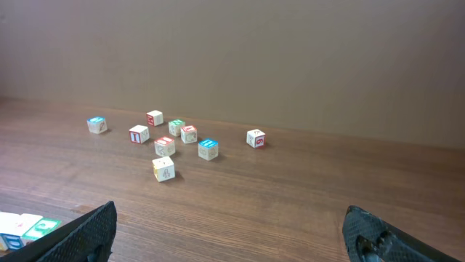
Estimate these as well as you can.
Which way, and how far, should the hand shift sideways to be centered on the cream cube at (x=256, y=135)?
[A] left: 54 mm
[B] right: 54 mm
Answer:
B
